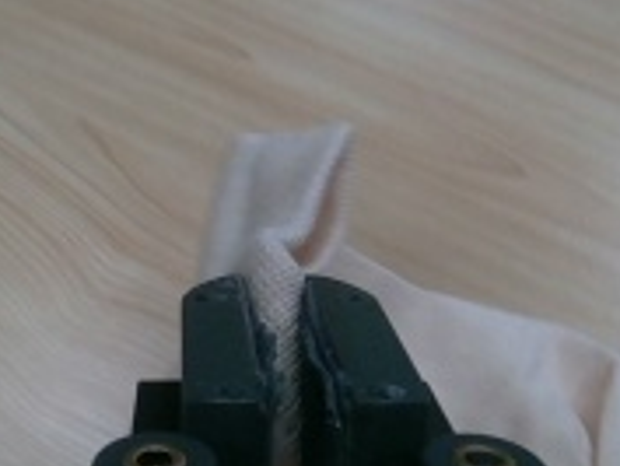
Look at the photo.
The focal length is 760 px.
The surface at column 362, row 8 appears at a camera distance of 29 centimeters.
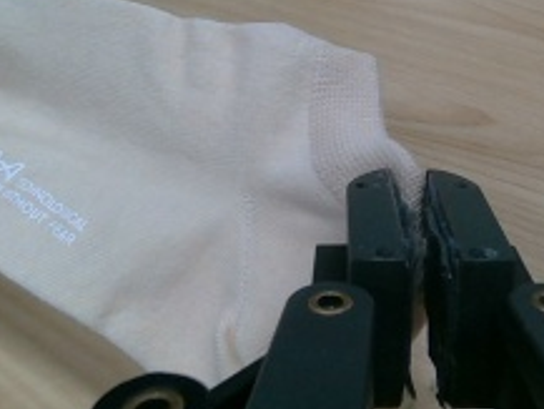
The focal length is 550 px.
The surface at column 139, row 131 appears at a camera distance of 12 centimeters.
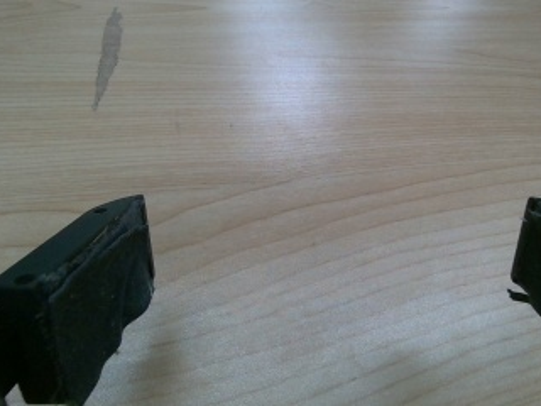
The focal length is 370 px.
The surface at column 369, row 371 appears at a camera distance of 10 centimeters.
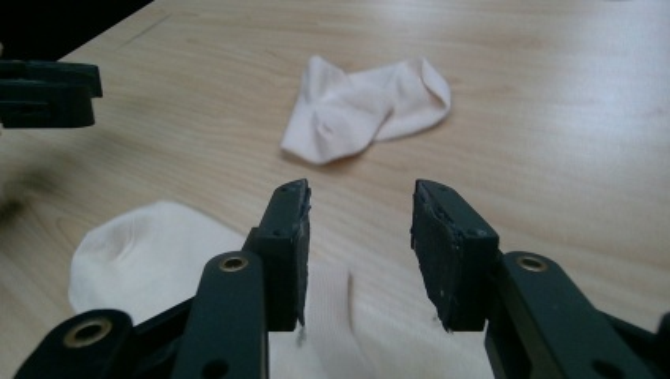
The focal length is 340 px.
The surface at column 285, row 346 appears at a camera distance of 15 centimeters.
